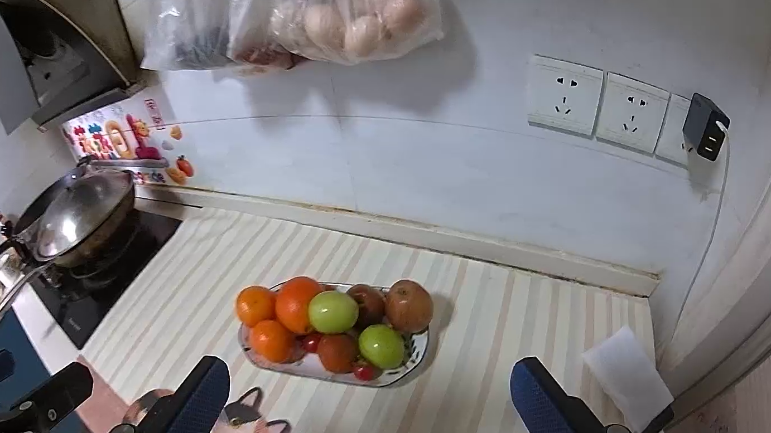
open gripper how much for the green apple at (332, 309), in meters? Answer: 0.062
